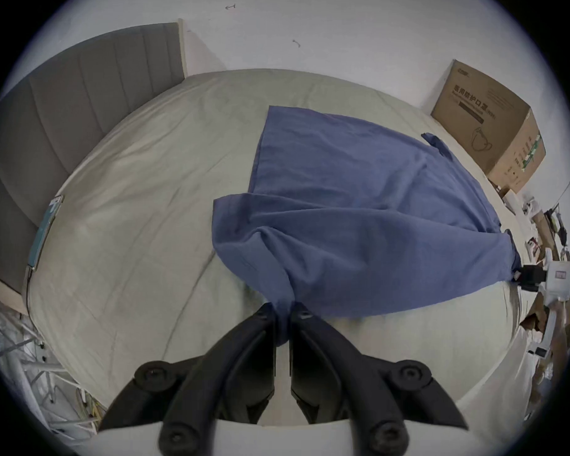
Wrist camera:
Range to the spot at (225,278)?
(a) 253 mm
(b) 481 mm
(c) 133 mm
(c) 133 mm
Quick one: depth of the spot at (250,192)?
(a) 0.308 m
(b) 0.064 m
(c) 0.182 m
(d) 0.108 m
(c) 0.182 m
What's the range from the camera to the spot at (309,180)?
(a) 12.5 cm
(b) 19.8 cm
(b) 19.8 cm
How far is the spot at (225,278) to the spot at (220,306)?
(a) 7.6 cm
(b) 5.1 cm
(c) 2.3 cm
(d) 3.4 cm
(c) 2.3 cm
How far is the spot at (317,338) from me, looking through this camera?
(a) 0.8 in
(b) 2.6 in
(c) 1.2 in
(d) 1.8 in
(b) 2.6 in
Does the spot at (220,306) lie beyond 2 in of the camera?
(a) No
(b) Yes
(b) Yes
